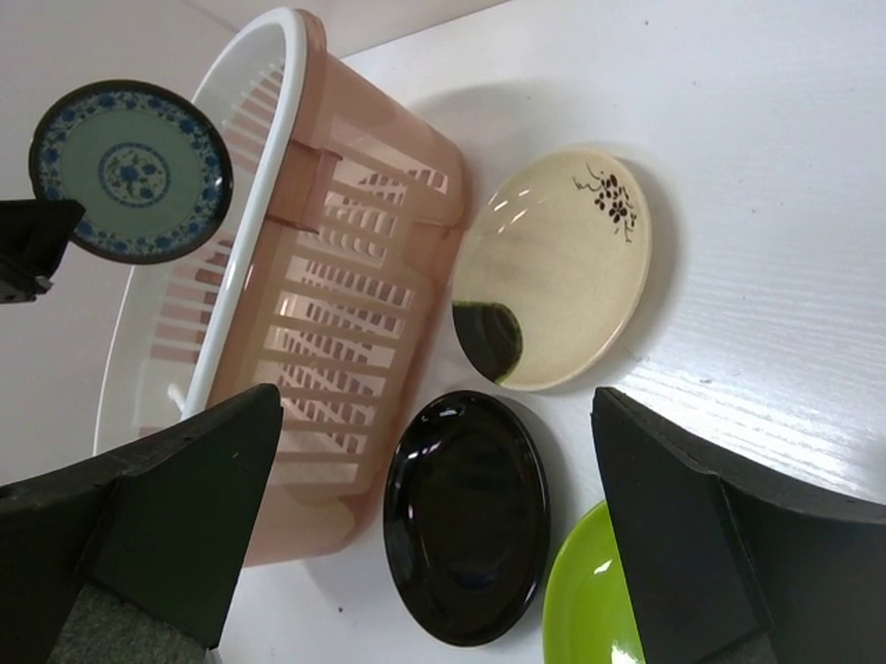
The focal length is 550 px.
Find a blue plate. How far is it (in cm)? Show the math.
Pixel: (128, 148)
Edge pixels: (86, 209), (202, 112)
Span in the image = sqrt((202 - 86)^2 + (209 - 112)^2) = 151 px
True span ≈ 12.3 cm
Depth = focal length * true span / span in the image = 550 * 12.3 / 151 = 44.8 cm
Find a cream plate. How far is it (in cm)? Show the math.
Pixel: (551, 266)
Edge pixels: (490, 379), (614, 158)
Span in the image = sqrt((614 - 490)^2 + (379 - 158)^2) = 253 px
True span ≈ 15.0 cm
Depth = focal length * true span / span in the image = 550 * 15.0 / 253 = 32.6 cm
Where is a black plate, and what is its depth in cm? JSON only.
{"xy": [465, 491], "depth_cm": 34.5}
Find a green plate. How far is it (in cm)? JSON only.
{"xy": [589, 628], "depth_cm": 26.3}
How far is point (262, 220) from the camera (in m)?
0.29
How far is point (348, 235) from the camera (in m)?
0.34
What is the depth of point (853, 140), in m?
0.23
